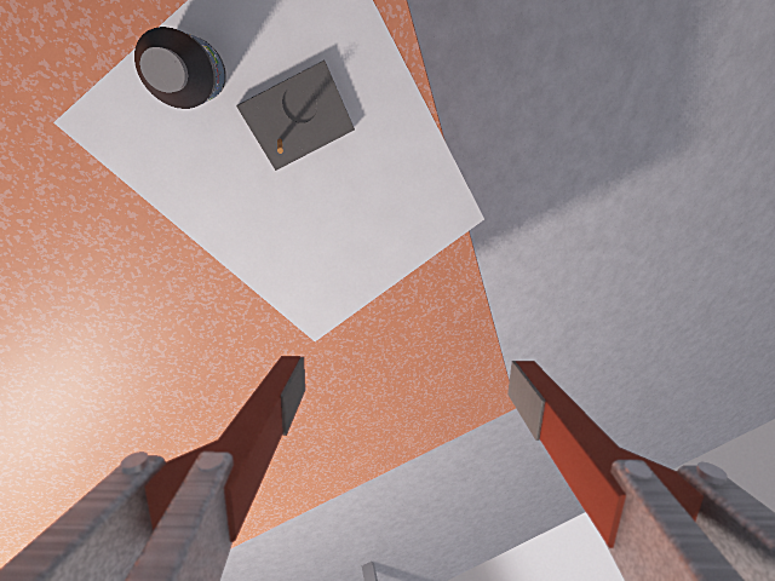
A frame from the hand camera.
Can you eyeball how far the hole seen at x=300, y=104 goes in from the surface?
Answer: 0.003 m
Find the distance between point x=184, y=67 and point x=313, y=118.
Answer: 0.166 m
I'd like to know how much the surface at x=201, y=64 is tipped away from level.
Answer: 58 degrees
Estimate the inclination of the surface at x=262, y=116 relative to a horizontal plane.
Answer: 0 degrees
